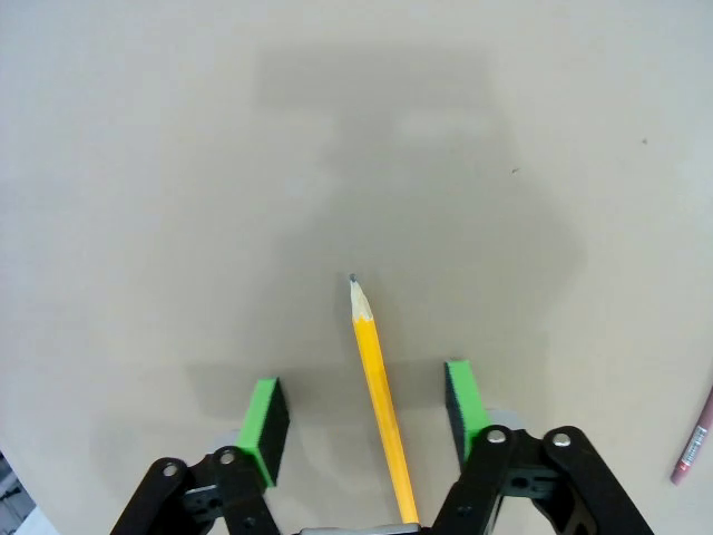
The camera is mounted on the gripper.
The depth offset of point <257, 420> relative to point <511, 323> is -2.8 cm.
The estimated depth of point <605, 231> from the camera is 13.3 cm.
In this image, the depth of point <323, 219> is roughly 13.9 cm.
